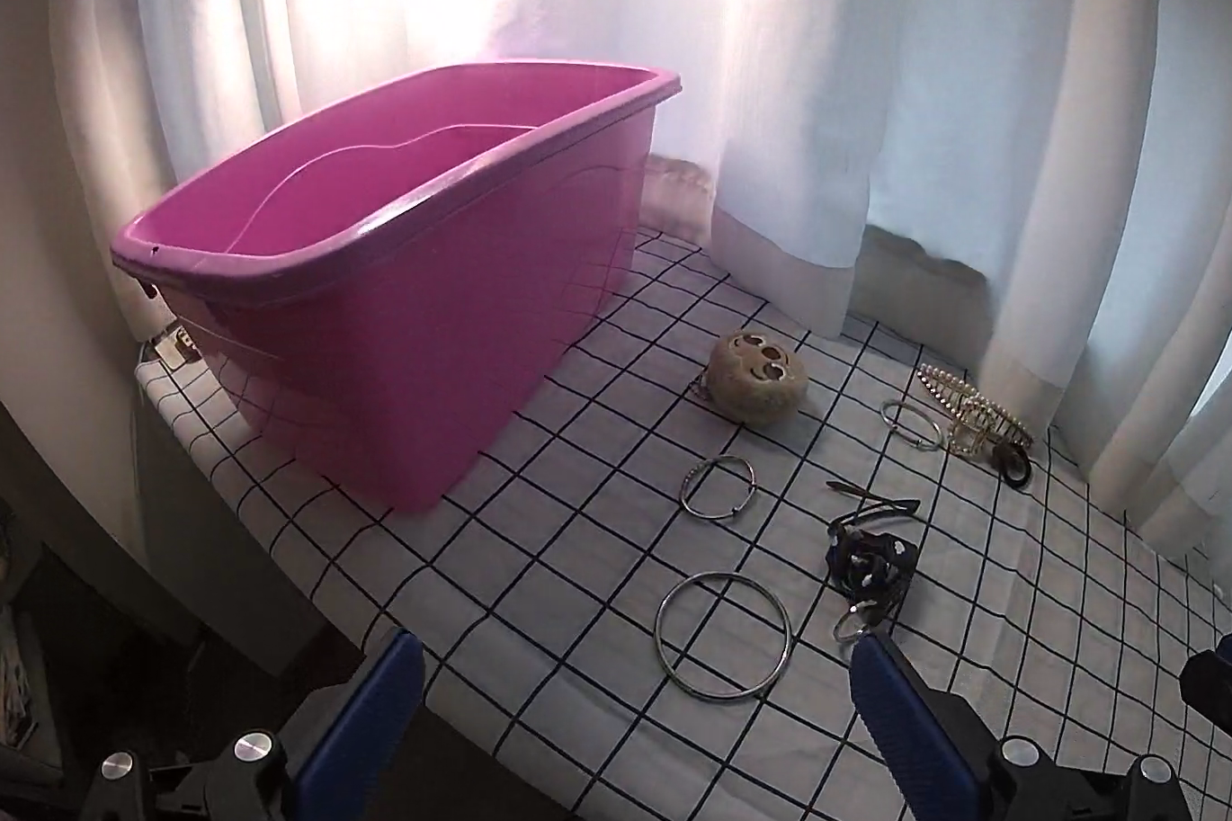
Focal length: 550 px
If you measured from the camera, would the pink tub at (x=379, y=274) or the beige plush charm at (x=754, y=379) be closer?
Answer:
The pink tub, by the look of it.
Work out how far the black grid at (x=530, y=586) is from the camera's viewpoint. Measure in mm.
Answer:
The camera is 288 mm from the black grid at (x=530, y=586).
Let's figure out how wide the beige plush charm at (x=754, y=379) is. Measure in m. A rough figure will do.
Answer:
It measures about 0.07 m.
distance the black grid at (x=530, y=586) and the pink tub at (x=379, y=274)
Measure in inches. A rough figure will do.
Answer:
approx 7 in
